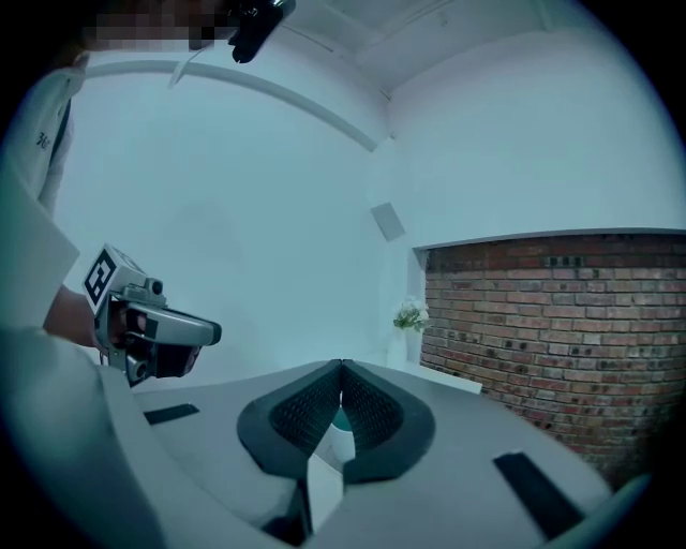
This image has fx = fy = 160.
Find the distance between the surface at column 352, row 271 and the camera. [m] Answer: 0.820
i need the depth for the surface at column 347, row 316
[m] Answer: 0.799
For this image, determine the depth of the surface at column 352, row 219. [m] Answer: 0.826
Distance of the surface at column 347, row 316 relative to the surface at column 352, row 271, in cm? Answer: 22.9
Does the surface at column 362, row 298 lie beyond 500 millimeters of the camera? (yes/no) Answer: Yes
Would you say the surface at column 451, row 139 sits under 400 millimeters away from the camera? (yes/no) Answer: No
